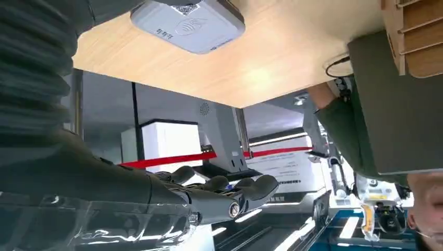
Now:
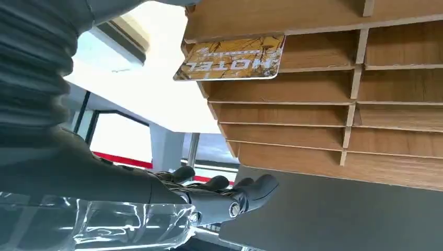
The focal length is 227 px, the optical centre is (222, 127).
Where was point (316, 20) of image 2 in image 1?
out of view
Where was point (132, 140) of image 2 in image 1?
[179, 141]
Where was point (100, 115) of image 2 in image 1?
[143, 127]
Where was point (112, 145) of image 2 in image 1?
[164, 151]
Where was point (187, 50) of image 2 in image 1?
out of view
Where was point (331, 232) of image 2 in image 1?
out of view
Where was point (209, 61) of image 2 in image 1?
out of view
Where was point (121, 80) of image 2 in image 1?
[203, 64]
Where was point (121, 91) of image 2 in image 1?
[200, 77]
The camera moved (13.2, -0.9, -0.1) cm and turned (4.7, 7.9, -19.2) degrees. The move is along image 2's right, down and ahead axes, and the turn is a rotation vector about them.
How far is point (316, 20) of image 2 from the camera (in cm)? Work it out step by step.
In image 1: out of view, so can't triangulate
Depth ≈ 11.4 cm
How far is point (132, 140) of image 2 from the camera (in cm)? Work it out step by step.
In image 1: (179, 141)
Lens distortion: small
With the camera's turn undone = (179, 141) rotated by (-4.7, -7.9, 19.2) degrees = (140, 139)
Disparity in x = 140 - 132 = 8 px, too small to triangulate
Depth ≈ 359.6 cm
